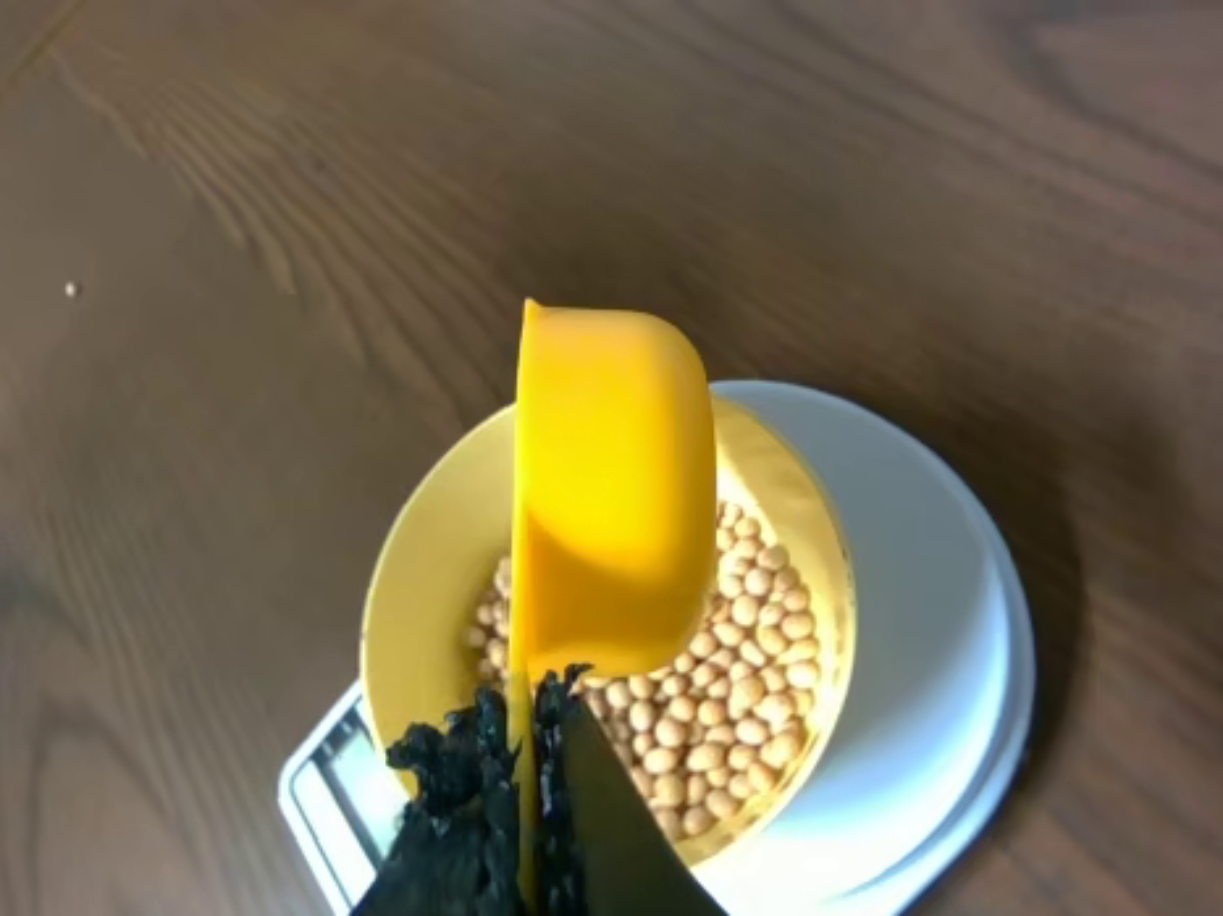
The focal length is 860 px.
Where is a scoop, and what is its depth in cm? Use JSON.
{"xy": [604, 513], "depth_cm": 12.9}
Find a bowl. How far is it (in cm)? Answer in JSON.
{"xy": [429, 568], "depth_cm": 23.4}
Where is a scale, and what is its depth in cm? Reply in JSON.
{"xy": [969, 736], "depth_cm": 18.8}
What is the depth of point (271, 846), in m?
0.303
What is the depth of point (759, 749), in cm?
19.9
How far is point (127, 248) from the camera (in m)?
0.520
